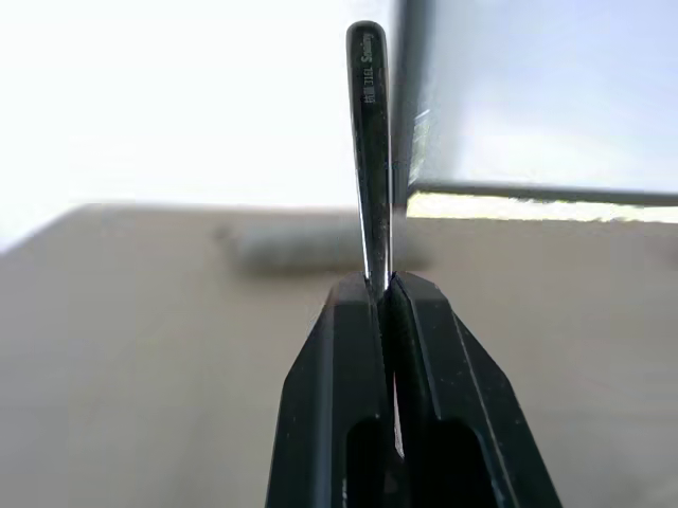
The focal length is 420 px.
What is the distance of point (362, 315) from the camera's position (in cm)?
7.4

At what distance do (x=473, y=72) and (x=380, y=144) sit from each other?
2.494 feet

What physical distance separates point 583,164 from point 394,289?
0.854 m

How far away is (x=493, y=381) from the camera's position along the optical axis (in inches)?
2.48

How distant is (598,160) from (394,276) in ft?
2.828

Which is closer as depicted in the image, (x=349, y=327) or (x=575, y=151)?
(x=349, y=327)

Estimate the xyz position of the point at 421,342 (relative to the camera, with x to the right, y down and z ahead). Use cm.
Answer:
(1.3, 1.4, 6.6)

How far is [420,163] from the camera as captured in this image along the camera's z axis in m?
0.769

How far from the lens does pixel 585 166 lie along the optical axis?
79.0 centimetres

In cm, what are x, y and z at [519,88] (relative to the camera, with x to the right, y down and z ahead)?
(32.5, -30.8, 75.7)

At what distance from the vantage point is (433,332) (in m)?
0.068

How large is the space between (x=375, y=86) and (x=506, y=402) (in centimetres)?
6.8

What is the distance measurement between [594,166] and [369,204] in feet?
2.833

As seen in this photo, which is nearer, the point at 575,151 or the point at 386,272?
the point at 386,272

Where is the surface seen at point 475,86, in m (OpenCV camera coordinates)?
(0.244, -0.311, 0.758)

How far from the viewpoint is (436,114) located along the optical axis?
2.495 ft

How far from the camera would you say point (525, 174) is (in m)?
0.798

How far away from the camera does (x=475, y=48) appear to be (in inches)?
28.94

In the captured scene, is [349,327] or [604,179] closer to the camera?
[349,327]

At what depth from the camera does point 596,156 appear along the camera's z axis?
78.4 cm

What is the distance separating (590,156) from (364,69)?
33.45 inches
